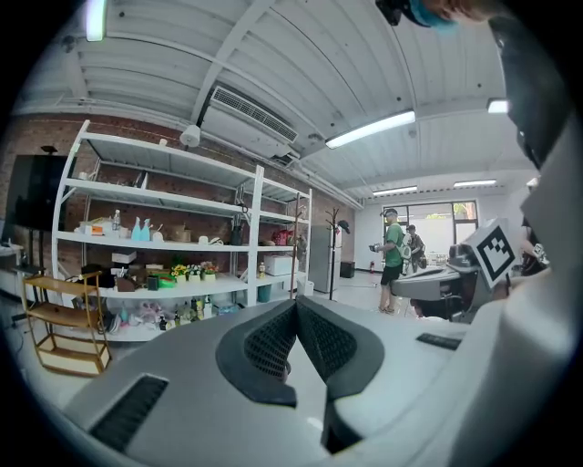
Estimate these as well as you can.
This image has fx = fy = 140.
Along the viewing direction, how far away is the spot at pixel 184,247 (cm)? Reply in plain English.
From the viewpoint of this photo, the spot at pixel 184,247 is 100.9 cm away.

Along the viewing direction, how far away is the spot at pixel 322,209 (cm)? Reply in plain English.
From the viewpoint of this photo, the spot at pixel 322,209 is 374.0 cm away.

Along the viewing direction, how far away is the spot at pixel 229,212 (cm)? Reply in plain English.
From the viewpoint of this photo, the spot at pixel 229,212 is 162.2 cm away.

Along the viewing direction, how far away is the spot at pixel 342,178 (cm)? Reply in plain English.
From the viewpoint of this photo, the spot at pixel 342,178 is 367.1 cm away.

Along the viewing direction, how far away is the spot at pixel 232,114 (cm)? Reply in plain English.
From the viewpoint of this photo, the spot at pixel 232,114 is 132.3 cm away.

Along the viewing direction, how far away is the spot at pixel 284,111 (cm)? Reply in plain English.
From the viewpoint of this photo, the spot at pixel 284,111 is 157.9 cm away.

